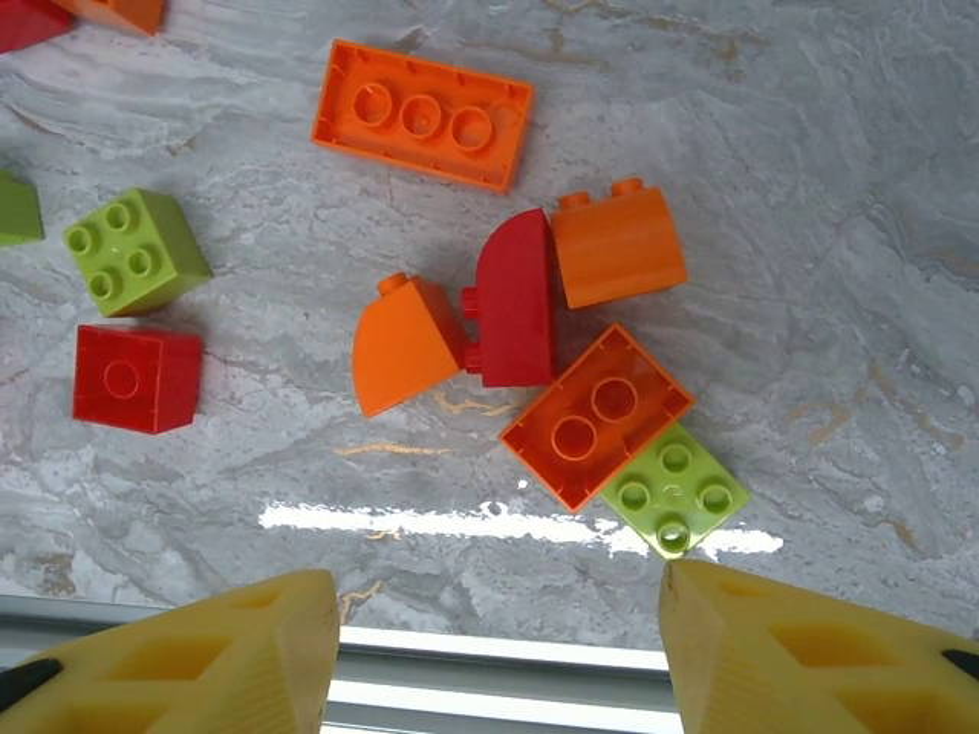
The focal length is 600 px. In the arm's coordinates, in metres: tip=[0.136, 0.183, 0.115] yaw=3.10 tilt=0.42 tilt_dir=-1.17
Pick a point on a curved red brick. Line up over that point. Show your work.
Curved red brick: pixel (516, 298)
Going straight down, the gripper lands at: (549, 471)
Offset right in the image ≈ -0.007 m
Offset up in the image ≈ 0.049 m
Image right, in the arm's axes = (cos(yaw), sin(yaw)) = (cos(3.10), sin(3.10)) = (-0.999, 0.042)
Image up, in the arm's axes = (-sin(yaw), cos(yaw)) = (-0.042, -0.999)
Move = offset right × image right + offset up × image up = -0.007 × (-0.999, 0.042) + 0.049 × (-0.042, -0.999) = (0.005, -0.049) m
Target = tip + move = (0.136, 0.183) + (0.005, -0.049) = (0.141, 0.134) m
Length of the move = √(0.005² + (-0.049)²) = 0.049 m
Lined up to begin with (within 0.02 m)? 0.049 ≥ 0.02, so no
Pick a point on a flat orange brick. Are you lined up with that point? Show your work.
Flat orange brick: pixel (424, 115)
Going straight down, the gripper lands at: (549, 471)
Offset right in the image ≈ -0.037 m
Offset up in the image ≈ 0.107 m
Image right, in the arm's axes = (cos(yaw), sin(yaw)) = (cos(3.10), sin(3.10)) = (-0.999, 0.042)
Image up, in the arm's axes = (-sin(yaw), cos(yaw)) = (-0.042, -0.999)
Move = offset right × image right + offset up × image up = -0.037 × (-0.999, 0.042) + 0.107 × (-0.042, -0.999) = (0.032, -0.108) m
Target = tip + move = (0.136, 0.183) + (0.032, -0.108) = (0.168, 0.075) m
Length of the move = √(0.032² + (-0.108)²) = 0.113 m
Lined up (within 0.02 m)? 0.113 ≥ 0.02, so no
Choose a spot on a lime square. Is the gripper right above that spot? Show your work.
Lime square: pixel (673, 490)
Going straight down, the gripper lands at: (549, 471)
Offset right in the image ≈ 0.035 m
Offset up in the image ≈ -0.006 m
Image right, in the arm's axes = (cos(yaw), sin(yaw)) = (cos(3.10), sin(3.10)) = (-0.999, 0.042)
Image up, in the arm's axes = (-sin(yaw), cos(yaw)) = (-0.042, -0.999)
Move = offset right × image right + offset up × image up = 0.035 × (-0.999, 0.042) + (-0.006) × (-0.042, -0.999) = (-0.035, 0.007) m
Target = tip + move = (0.136, 0.183) + (-0.035, 0.007) = (0.101, 0.190) m
Length of the move = √((-0.035)² + 0.007²) = 0.036 m
Lined up (within 0.02 m)? 0.036 ≥ 0.02, so no
